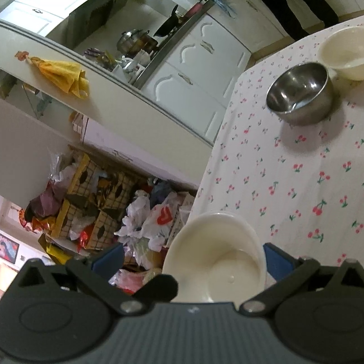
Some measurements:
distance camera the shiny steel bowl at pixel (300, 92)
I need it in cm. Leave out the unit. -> 22.8
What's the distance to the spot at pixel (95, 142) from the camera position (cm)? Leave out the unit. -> 108.3
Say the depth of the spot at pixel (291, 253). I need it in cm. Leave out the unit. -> 16.3
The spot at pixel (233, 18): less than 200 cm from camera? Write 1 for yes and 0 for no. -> 1
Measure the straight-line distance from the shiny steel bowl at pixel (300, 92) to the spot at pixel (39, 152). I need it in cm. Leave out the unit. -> 146.8
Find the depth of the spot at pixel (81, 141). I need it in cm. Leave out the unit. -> 125.7
